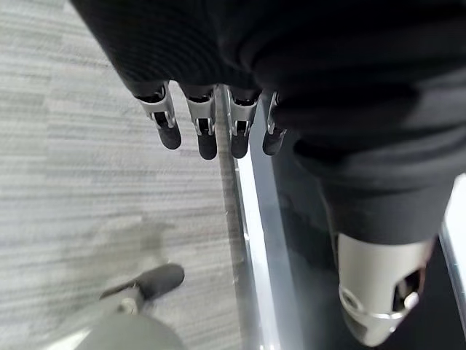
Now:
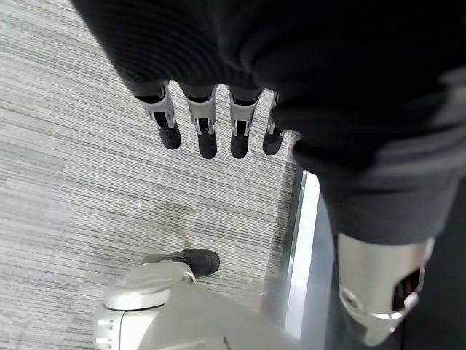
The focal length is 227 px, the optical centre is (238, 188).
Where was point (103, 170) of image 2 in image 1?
[20, 222]
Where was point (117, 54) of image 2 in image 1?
on the gripper
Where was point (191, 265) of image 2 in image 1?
[154, 284]
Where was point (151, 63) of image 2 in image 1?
on the gripper
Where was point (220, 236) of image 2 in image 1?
[180, 243]
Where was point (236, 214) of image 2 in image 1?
[185, 217]
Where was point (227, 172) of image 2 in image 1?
[162, 179]
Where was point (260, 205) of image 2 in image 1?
[206, 200]
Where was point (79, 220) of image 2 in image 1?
[13, 284]
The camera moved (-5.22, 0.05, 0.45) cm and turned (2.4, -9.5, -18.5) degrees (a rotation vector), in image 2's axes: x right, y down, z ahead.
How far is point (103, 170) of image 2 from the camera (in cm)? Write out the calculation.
Match in image 1: (20, 222)
Lens distortion: small
Corrected for the turn = (20, 222) rotated by (-2.4, 9.5, 18.5) degrees = (81, 170)
Parallax in x = 81 - 103 = -22 px
Pixels from centre = 81 - 238 = -157 px
Depth = (focal length · move right - pixels from centre · move ahead) / parallax = (227 · (-5.22) - (-157) · 0.45) / (-22) = (-1184.94 - (-70.65)) / (-22) = -1114.29 / (-22) = 50.6 cm
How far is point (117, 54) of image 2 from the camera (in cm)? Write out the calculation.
Match in image 1: it moves with the camera, so can't triangulate
Depth by eye ≈ 7.2 cm
